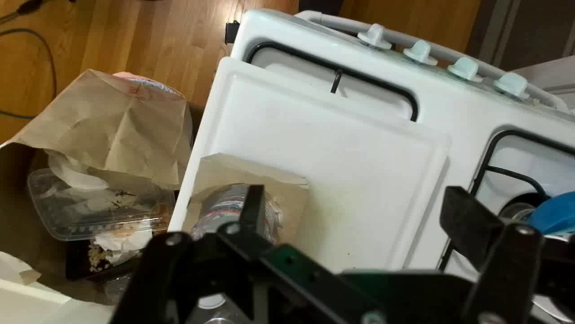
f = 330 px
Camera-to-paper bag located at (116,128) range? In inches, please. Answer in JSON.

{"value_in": 23.5}

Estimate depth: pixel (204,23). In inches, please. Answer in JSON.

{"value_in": 49.1}

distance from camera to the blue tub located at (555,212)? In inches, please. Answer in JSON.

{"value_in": 15.1}

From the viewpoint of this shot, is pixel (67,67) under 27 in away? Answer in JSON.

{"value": false}

